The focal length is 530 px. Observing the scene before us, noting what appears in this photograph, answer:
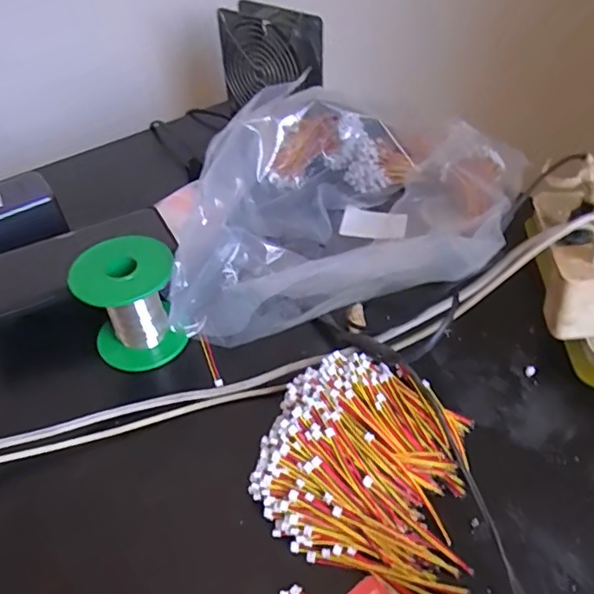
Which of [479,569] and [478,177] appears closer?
[479,569]

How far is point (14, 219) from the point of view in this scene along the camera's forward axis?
0.443 meters

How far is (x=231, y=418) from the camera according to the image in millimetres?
359

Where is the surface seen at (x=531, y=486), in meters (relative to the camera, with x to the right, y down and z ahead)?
(0.140, 0.113, 0.318)

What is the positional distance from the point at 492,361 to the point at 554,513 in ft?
0.358

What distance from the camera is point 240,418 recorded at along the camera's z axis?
1.177 feet

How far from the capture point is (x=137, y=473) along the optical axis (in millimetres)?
340

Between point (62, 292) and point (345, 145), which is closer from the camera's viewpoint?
point (62, 292)

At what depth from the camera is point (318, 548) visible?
0.959 ft

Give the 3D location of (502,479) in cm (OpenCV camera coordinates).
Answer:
(12.4, 11.0, 32.0)

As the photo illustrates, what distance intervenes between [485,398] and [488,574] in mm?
114

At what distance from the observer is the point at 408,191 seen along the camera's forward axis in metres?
0.501

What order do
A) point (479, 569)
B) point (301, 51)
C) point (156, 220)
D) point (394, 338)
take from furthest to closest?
point (301, 51)
point (156, 220)
point (394, 338)
point (479, 569)

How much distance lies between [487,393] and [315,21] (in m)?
0.411

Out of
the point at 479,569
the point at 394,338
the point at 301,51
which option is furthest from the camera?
the point at 301,51

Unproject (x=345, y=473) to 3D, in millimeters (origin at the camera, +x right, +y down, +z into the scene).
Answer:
(28, 100, 302)

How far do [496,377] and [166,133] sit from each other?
1.522ft

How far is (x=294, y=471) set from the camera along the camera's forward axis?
0.991ft

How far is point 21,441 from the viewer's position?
0.332 m

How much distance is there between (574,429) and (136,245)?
31.7cm

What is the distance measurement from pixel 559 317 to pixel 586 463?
0.092 metres

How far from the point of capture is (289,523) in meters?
0.296

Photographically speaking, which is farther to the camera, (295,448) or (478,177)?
(478,177)
